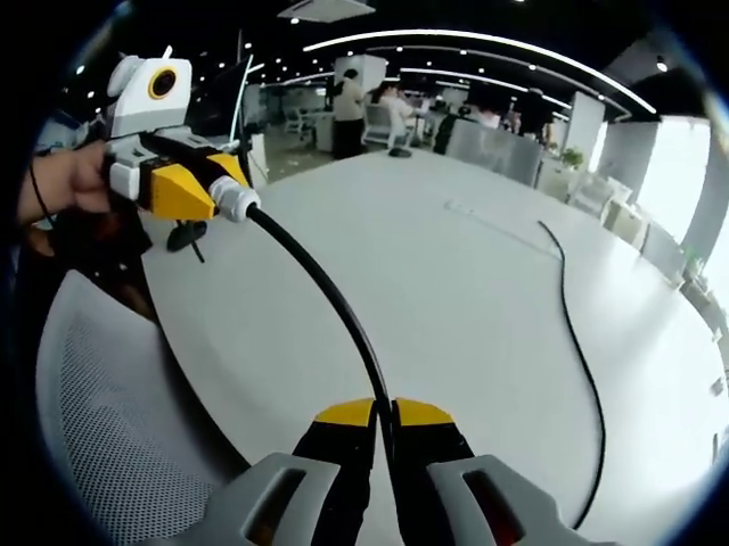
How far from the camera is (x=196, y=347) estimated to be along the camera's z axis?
0.712ft

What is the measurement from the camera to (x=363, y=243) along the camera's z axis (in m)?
0.38

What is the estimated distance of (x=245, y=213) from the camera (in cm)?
9.6

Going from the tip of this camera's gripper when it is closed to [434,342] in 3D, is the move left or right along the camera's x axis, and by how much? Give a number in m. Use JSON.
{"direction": "right", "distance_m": 0.061}

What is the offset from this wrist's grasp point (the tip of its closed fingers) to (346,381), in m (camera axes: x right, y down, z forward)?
(-0.031, 0.032, 0.088)

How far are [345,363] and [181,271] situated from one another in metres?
0.32

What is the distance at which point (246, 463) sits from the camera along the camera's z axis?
0.14 m

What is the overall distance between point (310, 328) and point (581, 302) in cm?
44.5

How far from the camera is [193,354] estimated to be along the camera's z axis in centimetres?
21.0

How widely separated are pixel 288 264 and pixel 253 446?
9.84 inches

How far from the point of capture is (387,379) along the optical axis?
0.22 metres

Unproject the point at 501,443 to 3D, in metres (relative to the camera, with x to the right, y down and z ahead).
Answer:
(0.118, 0.150, 0.165)

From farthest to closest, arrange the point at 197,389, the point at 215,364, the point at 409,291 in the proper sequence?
the point at 409,291 > the point at 215,364 > the point at 197,389

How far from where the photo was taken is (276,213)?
45.9 centimetres

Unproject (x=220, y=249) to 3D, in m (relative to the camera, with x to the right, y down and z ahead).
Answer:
(-0.271, -0.057, 0.356)

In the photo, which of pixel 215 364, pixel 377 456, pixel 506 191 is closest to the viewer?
pixel 377 456

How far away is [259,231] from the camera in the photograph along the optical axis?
403 millimetres

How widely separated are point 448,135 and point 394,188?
2.21 m

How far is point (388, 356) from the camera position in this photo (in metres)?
0.24

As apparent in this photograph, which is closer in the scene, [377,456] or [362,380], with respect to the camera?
[377,456]

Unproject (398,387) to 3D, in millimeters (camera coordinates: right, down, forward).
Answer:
(22, 99, 212)

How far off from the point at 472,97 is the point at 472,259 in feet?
10.71

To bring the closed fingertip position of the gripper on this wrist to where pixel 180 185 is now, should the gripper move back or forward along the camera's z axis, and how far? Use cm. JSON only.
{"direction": "back", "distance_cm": 3.9}

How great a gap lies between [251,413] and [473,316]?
0.27 metres

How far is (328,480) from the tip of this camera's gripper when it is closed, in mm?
82

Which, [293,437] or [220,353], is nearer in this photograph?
[293,437]

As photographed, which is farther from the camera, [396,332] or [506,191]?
[506,191]
